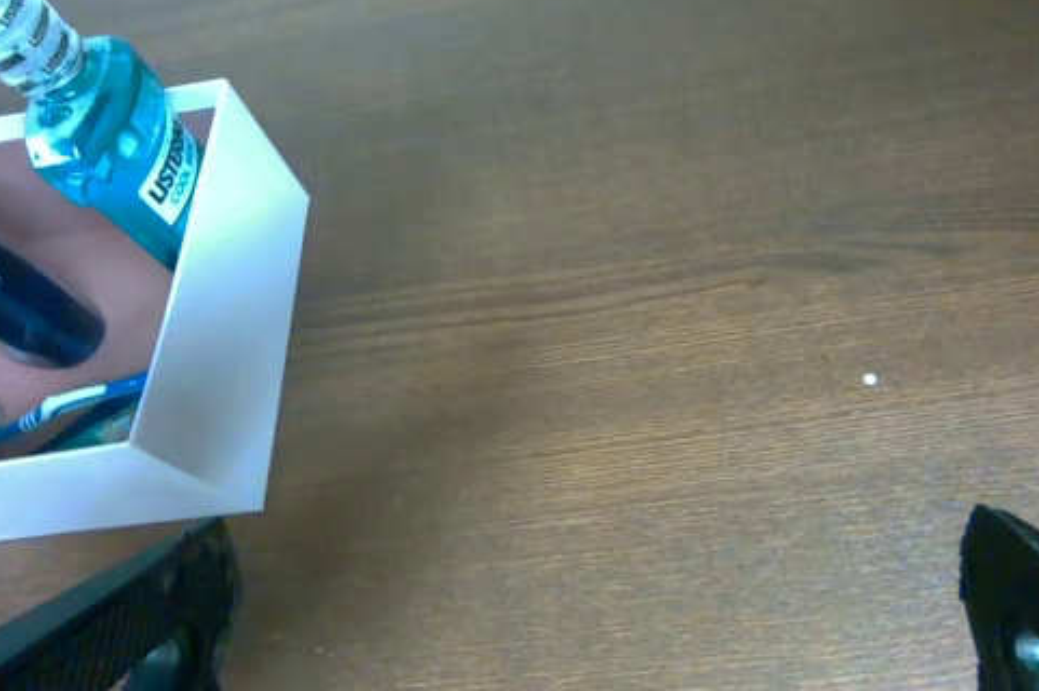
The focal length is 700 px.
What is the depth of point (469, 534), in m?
0.306
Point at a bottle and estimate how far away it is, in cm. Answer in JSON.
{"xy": [115, 152], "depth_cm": 28.9}
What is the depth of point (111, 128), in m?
0.287
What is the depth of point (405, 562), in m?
0.304
